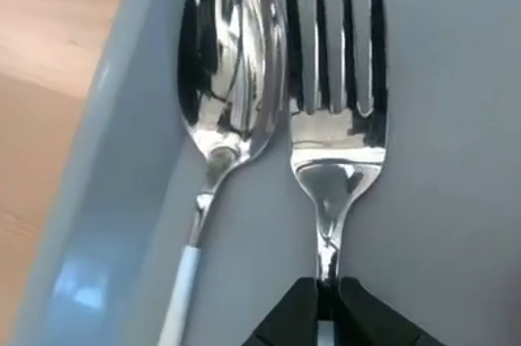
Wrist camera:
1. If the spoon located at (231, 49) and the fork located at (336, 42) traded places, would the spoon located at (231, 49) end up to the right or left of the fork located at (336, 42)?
right
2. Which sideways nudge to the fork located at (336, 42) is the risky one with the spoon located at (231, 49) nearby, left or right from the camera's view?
left
